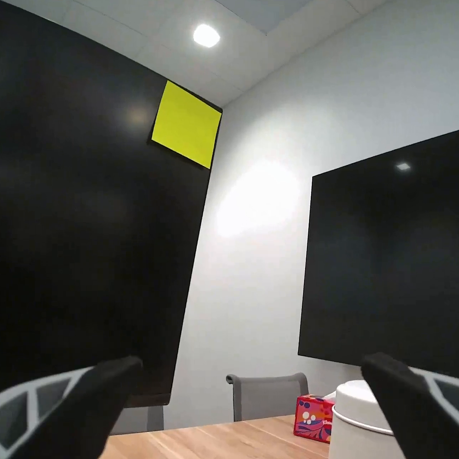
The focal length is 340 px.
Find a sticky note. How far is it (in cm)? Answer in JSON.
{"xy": [185, 128], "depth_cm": 37.8}
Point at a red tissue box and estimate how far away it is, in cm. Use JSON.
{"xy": [314, 412], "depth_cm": 104.6}
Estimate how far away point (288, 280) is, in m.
2.054
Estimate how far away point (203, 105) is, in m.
0.391
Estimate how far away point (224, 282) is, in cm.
258.7
